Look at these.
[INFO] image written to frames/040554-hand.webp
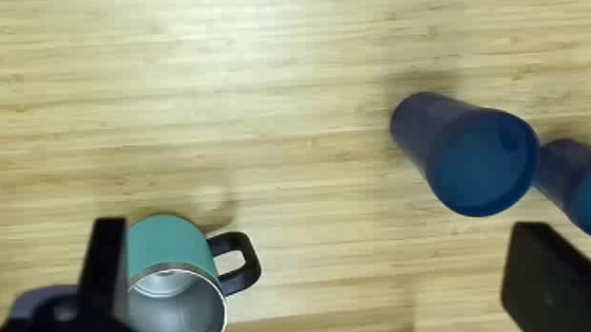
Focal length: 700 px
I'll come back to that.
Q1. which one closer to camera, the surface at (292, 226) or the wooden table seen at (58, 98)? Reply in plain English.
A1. The wooden table seen at (58, 98), I think.

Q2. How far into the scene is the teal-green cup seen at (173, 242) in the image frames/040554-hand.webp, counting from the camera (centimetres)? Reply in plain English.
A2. It's 57.6 cm away.

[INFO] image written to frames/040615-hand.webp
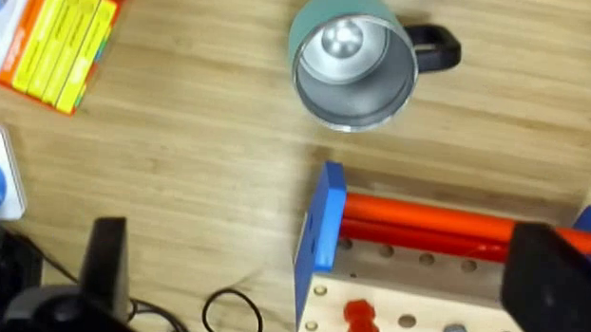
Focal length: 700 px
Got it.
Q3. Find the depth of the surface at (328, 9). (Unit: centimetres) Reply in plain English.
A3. Roughly 55.4 cm from the viewpoint.

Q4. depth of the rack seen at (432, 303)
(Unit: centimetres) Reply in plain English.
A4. It's about 59.3 cm away.

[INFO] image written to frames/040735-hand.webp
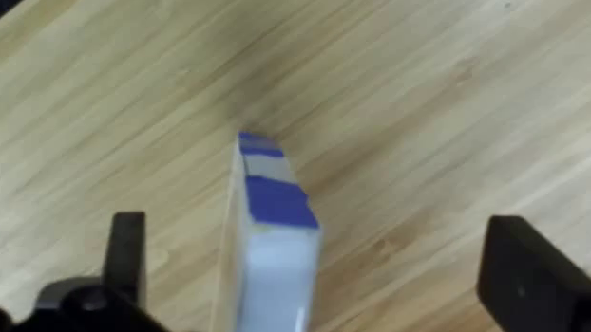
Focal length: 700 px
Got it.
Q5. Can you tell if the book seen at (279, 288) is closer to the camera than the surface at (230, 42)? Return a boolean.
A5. True

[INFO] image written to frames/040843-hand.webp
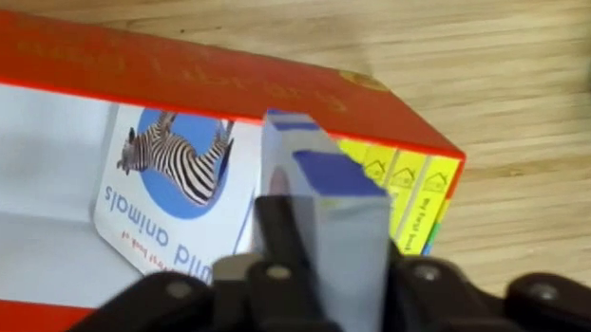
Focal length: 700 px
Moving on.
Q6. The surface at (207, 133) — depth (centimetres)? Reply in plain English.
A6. Roughly 28.9 cm from the viewpoint.

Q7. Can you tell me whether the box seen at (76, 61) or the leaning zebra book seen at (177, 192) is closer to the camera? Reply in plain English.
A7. It's the box.

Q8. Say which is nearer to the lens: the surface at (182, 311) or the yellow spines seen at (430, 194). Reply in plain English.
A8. The surface at (182, 311) sits closer.

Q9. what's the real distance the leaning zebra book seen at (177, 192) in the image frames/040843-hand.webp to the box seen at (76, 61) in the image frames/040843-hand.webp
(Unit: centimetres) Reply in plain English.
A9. Best guess: 8.0 cm.

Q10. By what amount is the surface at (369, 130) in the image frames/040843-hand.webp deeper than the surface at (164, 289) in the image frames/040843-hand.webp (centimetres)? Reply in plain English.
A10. By about 15.7 cm.

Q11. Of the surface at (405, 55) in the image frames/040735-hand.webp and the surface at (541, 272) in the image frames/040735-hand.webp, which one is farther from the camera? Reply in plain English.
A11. Farther: the surface at (405, 55) in the image frames/040735-hand.webp

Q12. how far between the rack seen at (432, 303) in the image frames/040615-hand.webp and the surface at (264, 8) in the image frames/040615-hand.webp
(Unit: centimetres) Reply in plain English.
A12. approx 28.7 cm

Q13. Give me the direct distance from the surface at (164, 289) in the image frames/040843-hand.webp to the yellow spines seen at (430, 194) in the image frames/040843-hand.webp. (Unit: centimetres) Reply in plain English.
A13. 18.3 cm or so.

